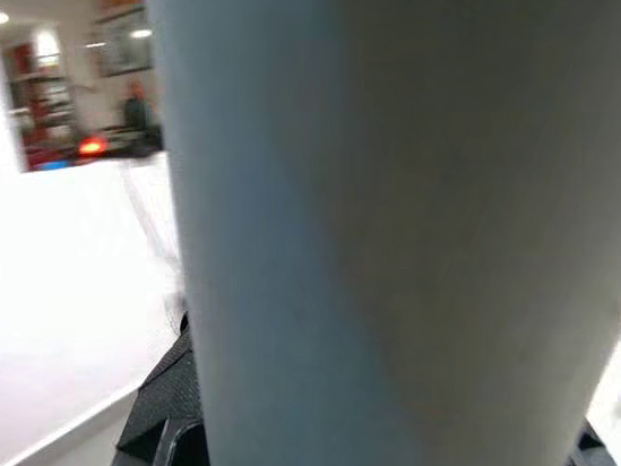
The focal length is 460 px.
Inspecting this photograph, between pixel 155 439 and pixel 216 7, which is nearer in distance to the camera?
pixel 216 7

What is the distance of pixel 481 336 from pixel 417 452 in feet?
0.058

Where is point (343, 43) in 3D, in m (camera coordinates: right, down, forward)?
(0.003, -0.017, 0.041)

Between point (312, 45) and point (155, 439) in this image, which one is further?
point (155, 439)

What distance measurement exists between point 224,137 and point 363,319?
0.078 ft

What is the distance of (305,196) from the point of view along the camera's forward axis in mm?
45

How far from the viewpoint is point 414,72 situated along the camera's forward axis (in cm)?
4.1

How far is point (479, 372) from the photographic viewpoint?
0.051 meters

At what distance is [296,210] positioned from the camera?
0.046 m

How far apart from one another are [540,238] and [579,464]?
0.038 metres

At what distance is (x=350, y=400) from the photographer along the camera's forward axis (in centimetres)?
5.3

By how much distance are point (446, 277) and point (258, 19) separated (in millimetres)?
30

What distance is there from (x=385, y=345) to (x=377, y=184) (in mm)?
18

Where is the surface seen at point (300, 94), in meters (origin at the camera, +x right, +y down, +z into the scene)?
(-0.001, -0.013, 0.042)

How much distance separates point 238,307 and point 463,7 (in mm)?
37

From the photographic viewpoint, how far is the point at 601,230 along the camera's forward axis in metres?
0.047

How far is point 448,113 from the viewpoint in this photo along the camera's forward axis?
42 mm

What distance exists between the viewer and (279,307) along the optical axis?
50 millimetres

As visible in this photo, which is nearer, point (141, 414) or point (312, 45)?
point (312, 45)

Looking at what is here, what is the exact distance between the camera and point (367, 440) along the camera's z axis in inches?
2.17

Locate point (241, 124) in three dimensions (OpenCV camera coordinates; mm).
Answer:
(-7, -10, 45)
